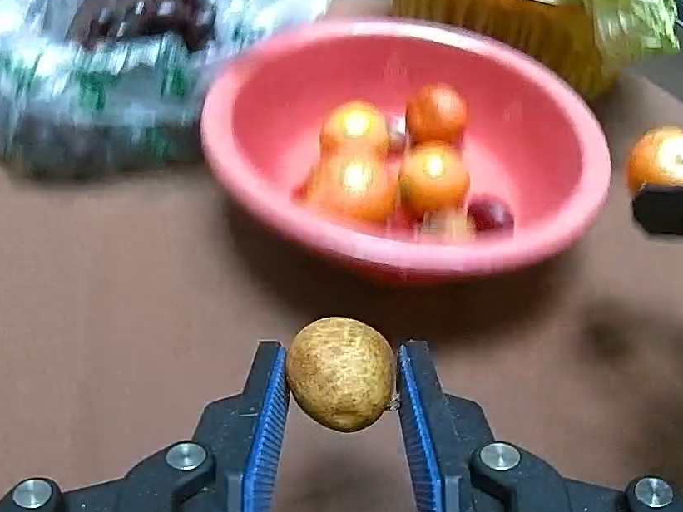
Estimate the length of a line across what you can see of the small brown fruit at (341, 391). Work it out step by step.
Physical size ≈ 2.7 cm
Edges: (341, 317), (341, 432)
Size in the image = 432 − 317 = 115 px
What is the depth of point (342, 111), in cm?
27.0
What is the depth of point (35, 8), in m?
0.244
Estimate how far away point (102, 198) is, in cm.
26.5
